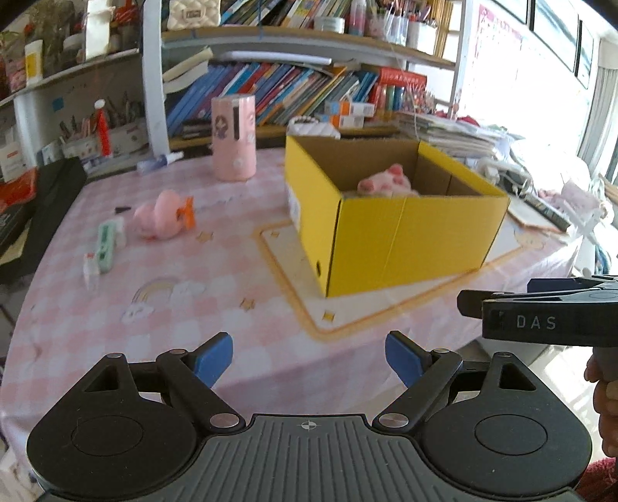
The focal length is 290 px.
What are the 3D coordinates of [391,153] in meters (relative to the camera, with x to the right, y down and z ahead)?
(0.135, -0.188, 0.443)

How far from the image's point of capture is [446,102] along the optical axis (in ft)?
2.764

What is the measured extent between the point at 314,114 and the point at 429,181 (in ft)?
1.592

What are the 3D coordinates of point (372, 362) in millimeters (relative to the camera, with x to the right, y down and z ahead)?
(64, 101, 287)

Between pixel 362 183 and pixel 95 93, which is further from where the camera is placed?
pixel 95 93

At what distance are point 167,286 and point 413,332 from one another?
0.279 m

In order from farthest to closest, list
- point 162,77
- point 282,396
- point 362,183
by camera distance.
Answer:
point 162,77 > point 362,183 > point 282,396

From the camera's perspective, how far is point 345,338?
0.269 m

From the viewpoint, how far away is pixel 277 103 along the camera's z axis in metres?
0.713

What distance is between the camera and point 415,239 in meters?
0.283

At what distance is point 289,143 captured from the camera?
0.379 meters

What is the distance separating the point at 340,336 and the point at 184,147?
2.029 ft

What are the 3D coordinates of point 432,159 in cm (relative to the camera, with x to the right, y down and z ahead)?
(20.0, -17.6, 42.3)

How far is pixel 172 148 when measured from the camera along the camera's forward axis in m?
0.614

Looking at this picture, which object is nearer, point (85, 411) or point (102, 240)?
point (85, 411)

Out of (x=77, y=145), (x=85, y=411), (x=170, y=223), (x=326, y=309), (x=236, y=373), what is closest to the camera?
(x=85, y=411)

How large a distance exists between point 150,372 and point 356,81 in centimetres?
92.5

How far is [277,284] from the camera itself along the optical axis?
0.320 meters

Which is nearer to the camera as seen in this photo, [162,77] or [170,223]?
[170,223]

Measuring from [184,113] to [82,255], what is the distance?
483 millimetres

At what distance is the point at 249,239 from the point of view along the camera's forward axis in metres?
0.383

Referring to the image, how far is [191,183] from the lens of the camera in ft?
1.701

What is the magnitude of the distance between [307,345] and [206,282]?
13.9cm
